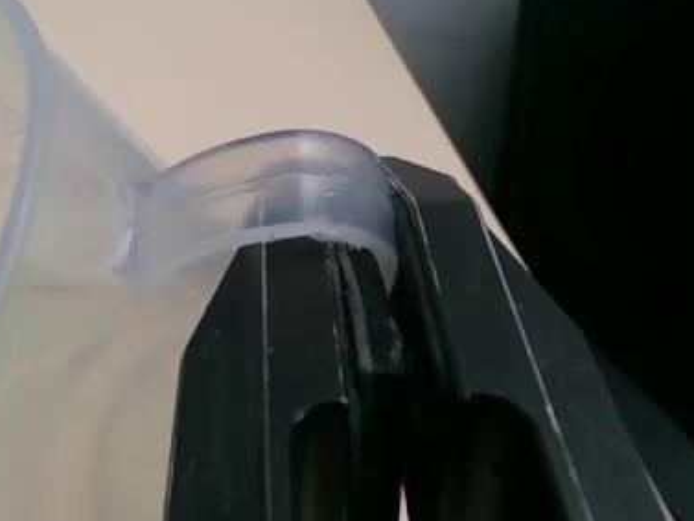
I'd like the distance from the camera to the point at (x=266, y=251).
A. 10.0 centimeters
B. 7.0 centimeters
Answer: B
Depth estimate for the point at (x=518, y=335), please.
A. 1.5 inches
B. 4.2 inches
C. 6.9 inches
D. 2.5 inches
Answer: D
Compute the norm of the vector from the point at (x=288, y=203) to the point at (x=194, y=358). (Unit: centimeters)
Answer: 2.0 centimeters
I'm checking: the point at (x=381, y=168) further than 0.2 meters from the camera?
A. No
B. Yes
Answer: A
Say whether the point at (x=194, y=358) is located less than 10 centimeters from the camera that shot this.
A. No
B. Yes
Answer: B
